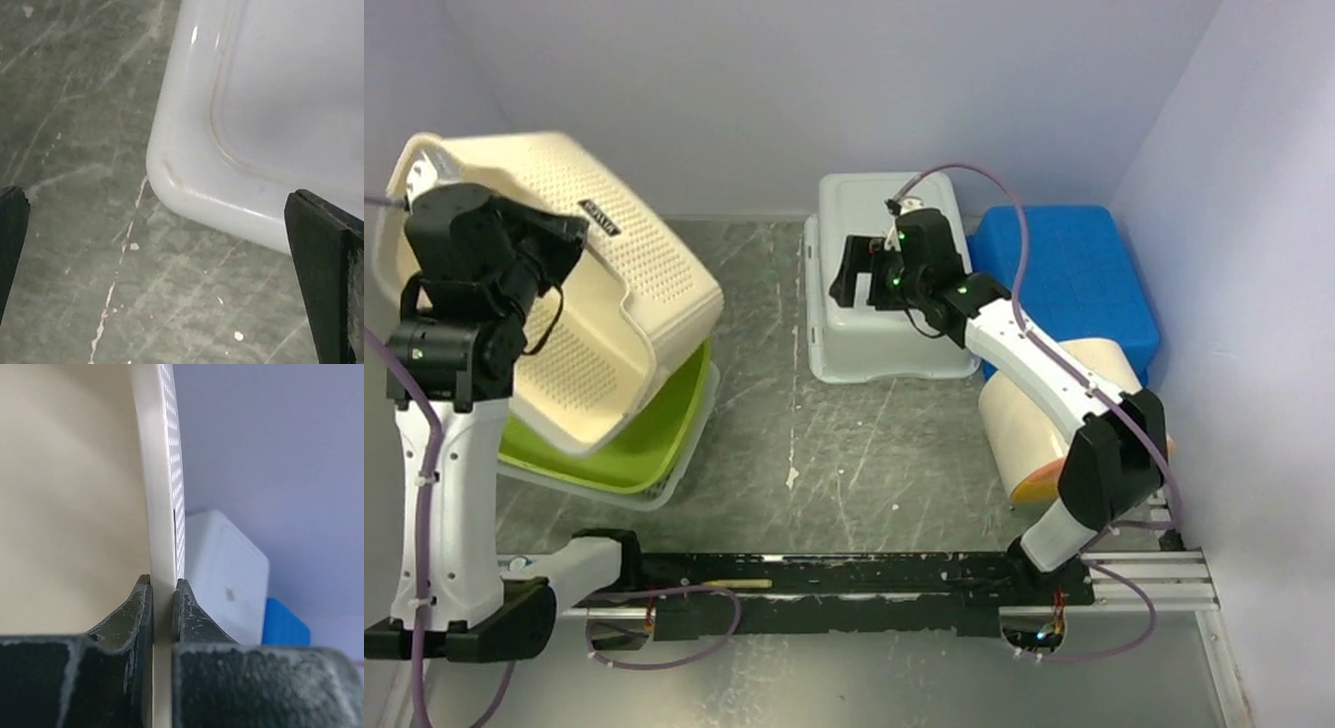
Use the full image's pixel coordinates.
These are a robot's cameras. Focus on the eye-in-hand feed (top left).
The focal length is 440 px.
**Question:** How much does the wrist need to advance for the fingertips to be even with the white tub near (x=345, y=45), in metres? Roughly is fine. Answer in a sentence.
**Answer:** For the fingertips to be even with the white tub near (x=345, y=45), the arm must advance 0.07 metres.

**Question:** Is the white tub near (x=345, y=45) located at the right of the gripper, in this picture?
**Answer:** yes

